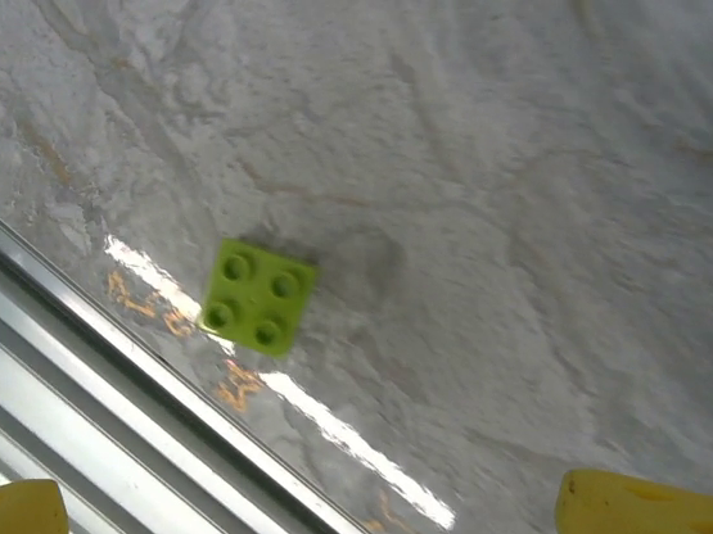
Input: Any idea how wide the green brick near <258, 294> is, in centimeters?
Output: 3.1
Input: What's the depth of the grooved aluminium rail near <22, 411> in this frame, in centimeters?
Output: 19.6
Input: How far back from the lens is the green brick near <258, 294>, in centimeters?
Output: 16.0
